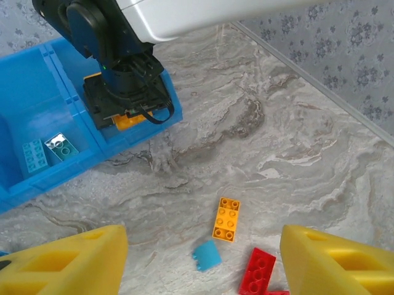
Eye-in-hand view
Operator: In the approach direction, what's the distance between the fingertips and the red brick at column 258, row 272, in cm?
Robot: ~15.1cm
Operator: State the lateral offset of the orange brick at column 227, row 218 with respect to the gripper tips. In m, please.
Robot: 0.037m right
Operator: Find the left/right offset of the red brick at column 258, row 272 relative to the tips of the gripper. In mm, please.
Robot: 76mm right
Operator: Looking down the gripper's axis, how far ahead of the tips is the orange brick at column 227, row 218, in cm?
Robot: ~21.1cm
